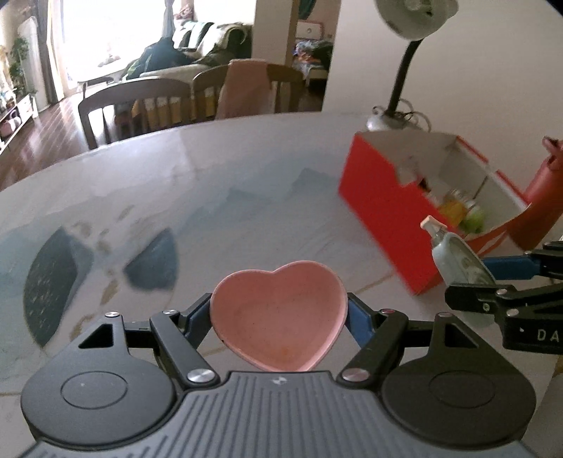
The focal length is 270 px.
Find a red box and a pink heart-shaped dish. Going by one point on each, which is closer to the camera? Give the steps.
Red box: at (391, 226), depth ≈ 29.8 cm
Pink heart-shaped dish: at (278, 317), depth ≈ 13.7 cm
Compare the depths: 13.7 < 29.8
Closer to the camera: pink heart-shaped dish
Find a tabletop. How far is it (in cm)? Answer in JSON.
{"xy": [218, 183], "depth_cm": 38.2}
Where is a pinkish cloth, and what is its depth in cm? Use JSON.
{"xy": [246, 88], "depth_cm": 86.4}
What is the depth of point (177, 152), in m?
0.432
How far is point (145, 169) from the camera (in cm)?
39.3
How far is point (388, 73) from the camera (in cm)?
72.8
